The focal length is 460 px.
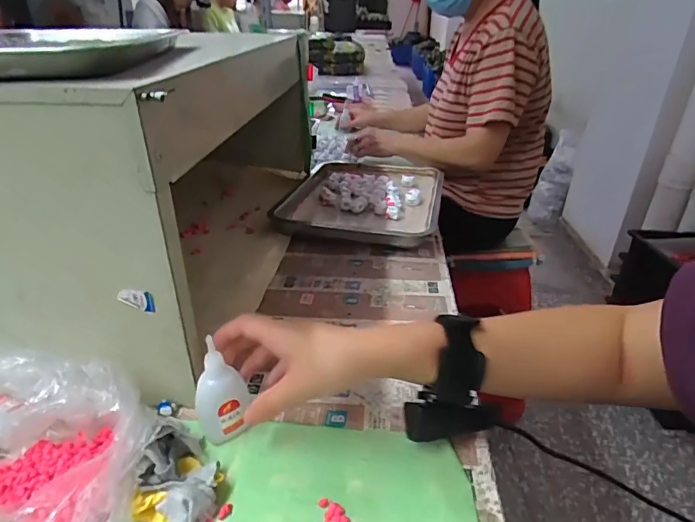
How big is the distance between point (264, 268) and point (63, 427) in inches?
11.67

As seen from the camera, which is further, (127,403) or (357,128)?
(357,128)

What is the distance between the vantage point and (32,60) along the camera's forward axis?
1.033 ft

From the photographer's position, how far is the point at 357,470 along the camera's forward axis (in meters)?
0.36

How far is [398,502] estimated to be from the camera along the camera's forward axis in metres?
0.34

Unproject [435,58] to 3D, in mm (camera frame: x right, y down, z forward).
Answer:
(408, -934, 2127)

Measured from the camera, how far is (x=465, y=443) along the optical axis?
0.38 metres

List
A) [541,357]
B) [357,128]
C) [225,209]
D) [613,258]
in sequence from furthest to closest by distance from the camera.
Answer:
[613,258], [357,128], [225,209], [541,357]

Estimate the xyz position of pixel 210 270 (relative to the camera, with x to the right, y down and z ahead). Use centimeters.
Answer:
(-19.0, 1.3, 63.7)

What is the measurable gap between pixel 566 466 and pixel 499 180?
0.71 meters

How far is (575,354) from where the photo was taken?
34.8 cm

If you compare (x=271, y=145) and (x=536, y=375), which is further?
(x=271, y=145)

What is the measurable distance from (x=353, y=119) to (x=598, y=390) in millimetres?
915

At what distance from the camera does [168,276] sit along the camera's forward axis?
361 mm

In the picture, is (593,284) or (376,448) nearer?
(376,448)

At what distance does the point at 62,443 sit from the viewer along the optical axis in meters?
0.38

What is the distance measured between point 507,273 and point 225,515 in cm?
79.6

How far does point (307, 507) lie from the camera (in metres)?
0.34

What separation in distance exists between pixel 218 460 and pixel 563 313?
30.2 centimetres

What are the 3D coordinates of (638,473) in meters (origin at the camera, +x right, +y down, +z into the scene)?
(0.663, 0.484, 1.051)

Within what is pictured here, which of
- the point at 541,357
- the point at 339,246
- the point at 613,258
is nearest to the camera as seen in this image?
the point at 541,357

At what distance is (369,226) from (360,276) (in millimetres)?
139

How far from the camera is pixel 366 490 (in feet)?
1.15
